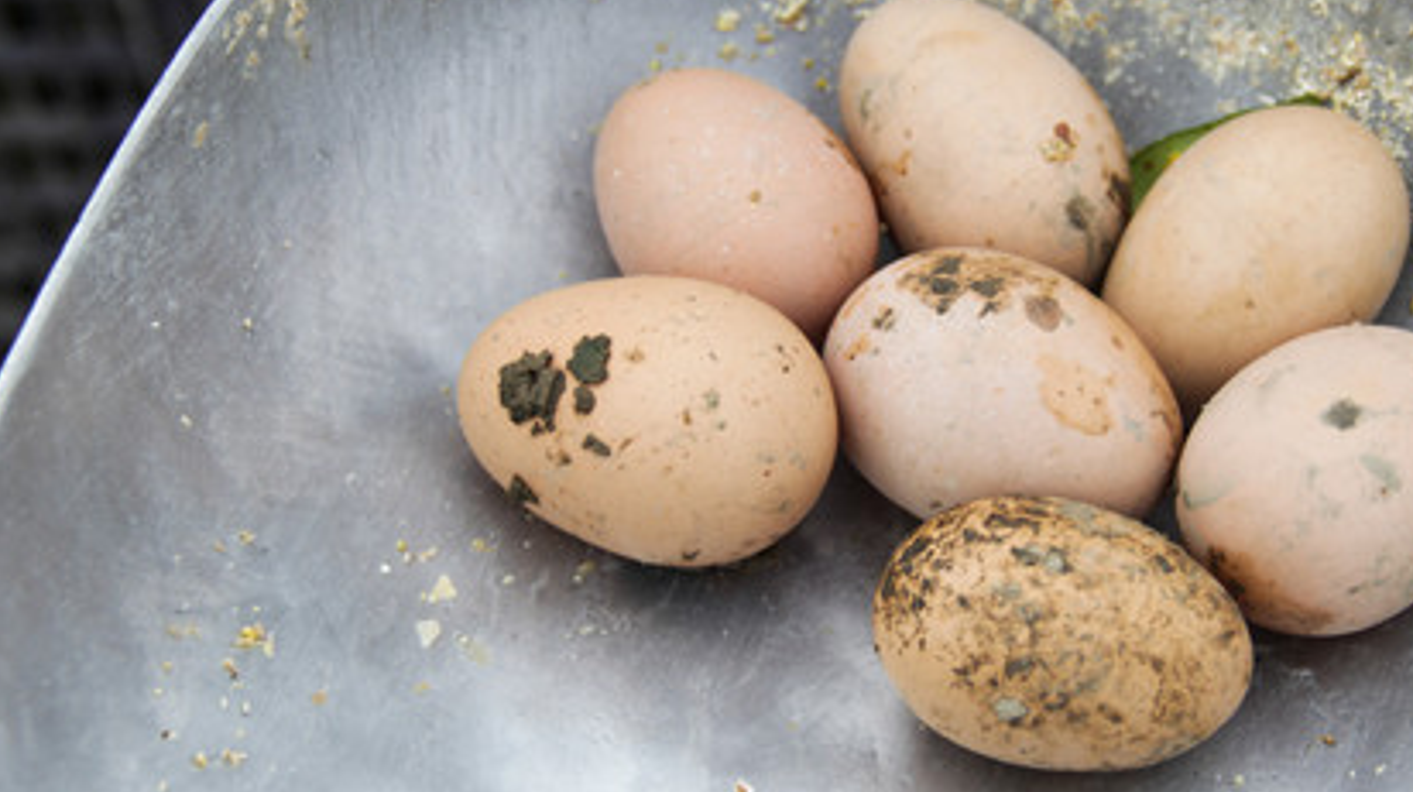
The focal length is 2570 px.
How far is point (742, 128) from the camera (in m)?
0.40
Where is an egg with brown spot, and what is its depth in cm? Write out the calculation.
Position in the image: (653, 416)
Endpoints: (457, 378), (835, 454)
Span in pixels = sqrt((835 - 457)^2 + (454 - 378)^2) = 386 px
Real span ≈ 5.6 cm
Distance from the camera = focal length * real span / span in pixels = 2570 * 5.6 / 386 = 37.3 cm
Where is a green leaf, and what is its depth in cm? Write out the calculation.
Position in the image: (1184, 138)
Endpoints: (1133, 173), (1318, 94)
Span in pixels = sqrt((1318 - 1133)^2 + (173 - 94)^2) = 201 px
Real span ≈ 3.3 cm
Distance from the camera = focal length * real span / span in pixels = 2570 * 3.3 / 201 = 42.2 cm
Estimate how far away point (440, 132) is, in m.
0.42
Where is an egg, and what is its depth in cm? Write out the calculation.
Position in the image: (1058, 636)
Endpoints: (876, 594), (1250, 677)
Span in pixels = sqrt((1250 - 876)^2 + (677 - 594)^2) = 383 px
Real span ≈ 5.4 cm
Distance from the camera = focal length * real span / span in pixels = 2570 * 5.4 / 383 = 36.2 cm
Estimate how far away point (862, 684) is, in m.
0.40
